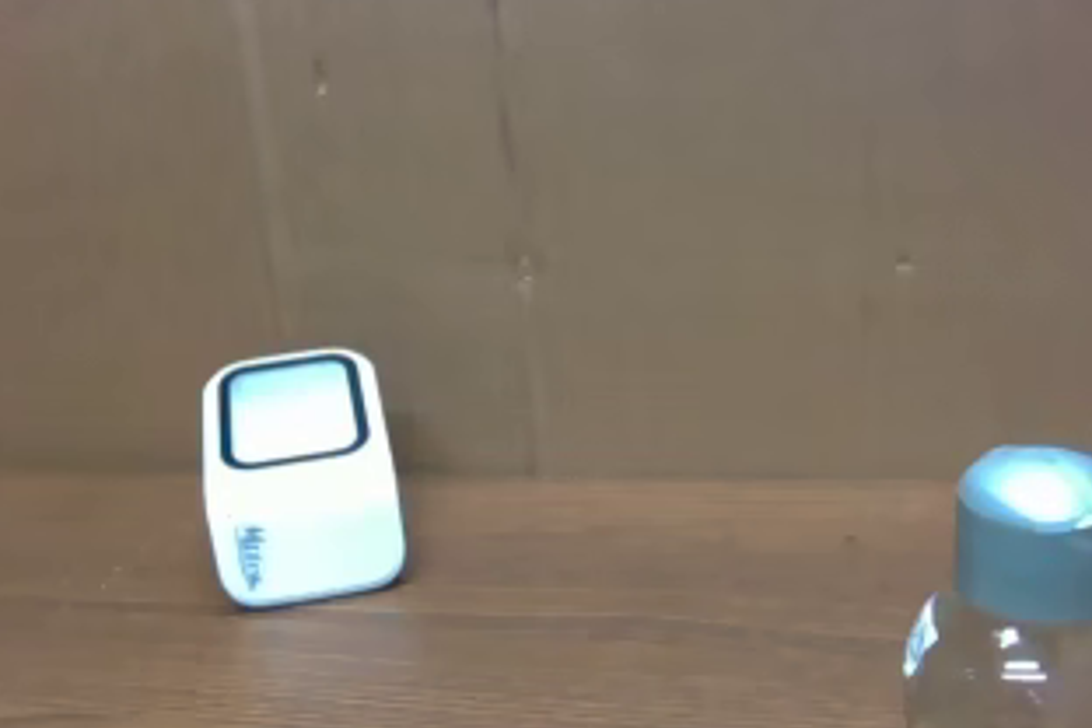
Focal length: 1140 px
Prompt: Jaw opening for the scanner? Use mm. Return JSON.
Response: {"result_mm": 90}

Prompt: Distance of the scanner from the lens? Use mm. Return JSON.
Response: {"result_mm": 533}

